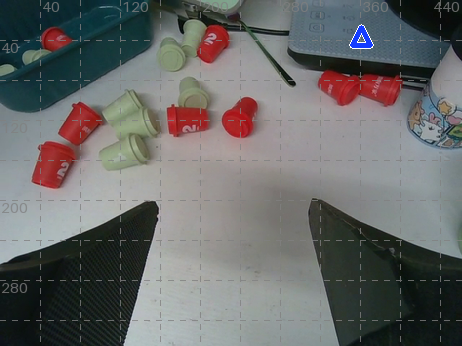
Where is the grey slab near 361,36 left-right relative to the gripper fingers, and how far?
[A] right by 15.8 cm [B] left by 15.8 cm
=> [A] right by 15.8 cm
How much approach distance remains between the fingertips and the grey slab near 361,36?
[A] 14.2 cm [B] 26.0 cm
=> [B] 26.0 cm
